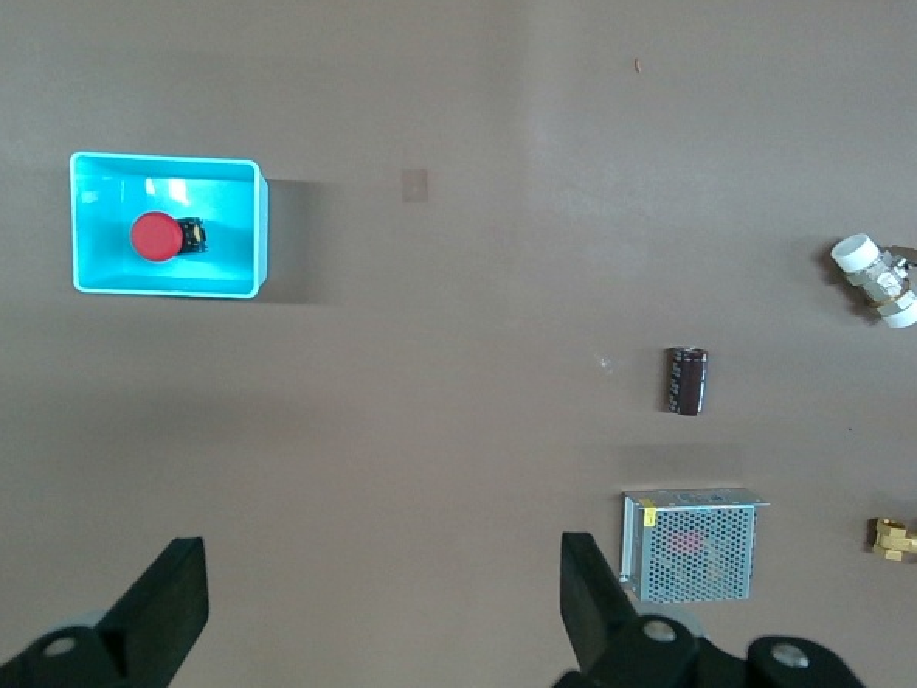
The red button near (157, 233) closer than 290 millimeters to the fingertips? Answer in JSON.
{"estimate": false}
